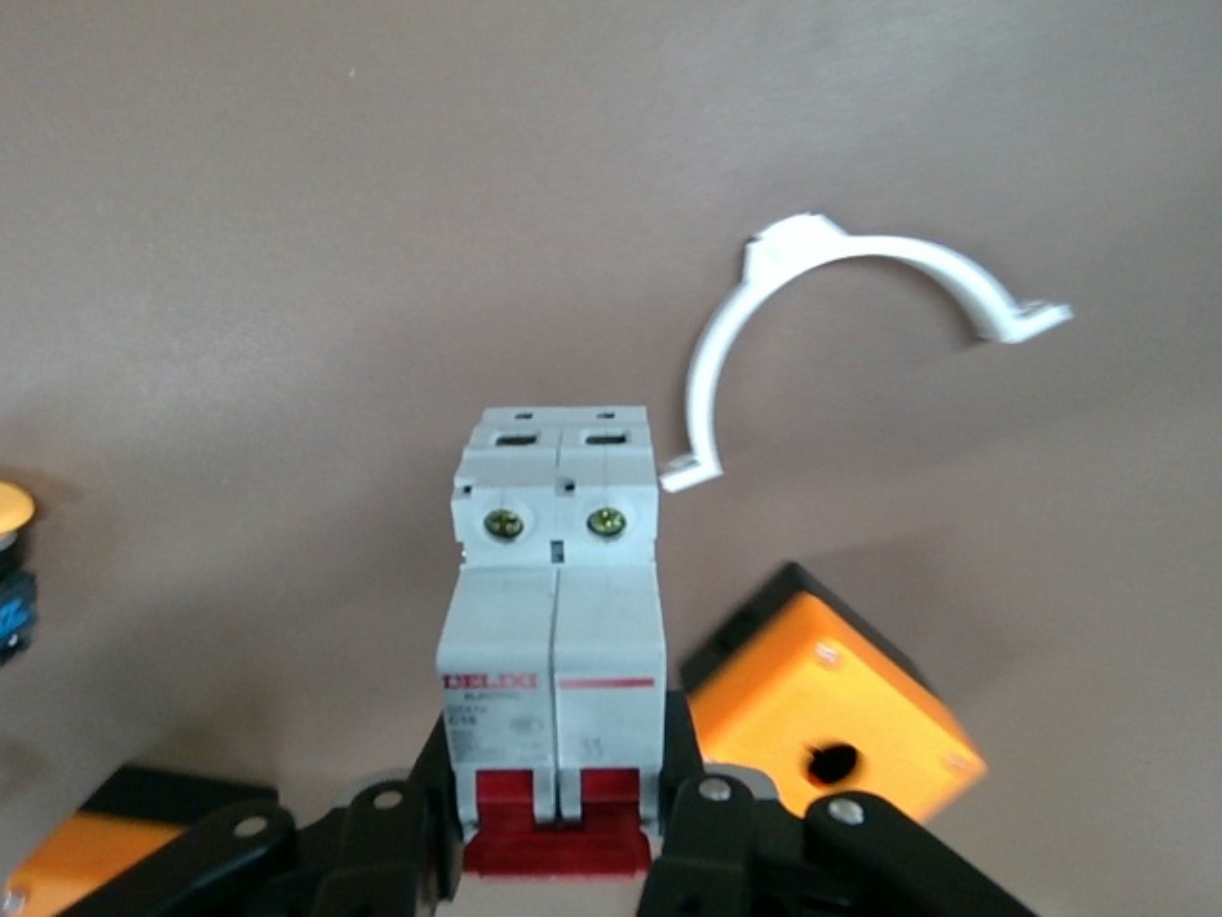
Measured end to end, the breaker @ [554, 644] is approximately 9 cm.
For the breaker @ [554, 644], the width is 4 cm.
The distance from the camera to the breaker @ [554, 644] comes out to 12 cm.
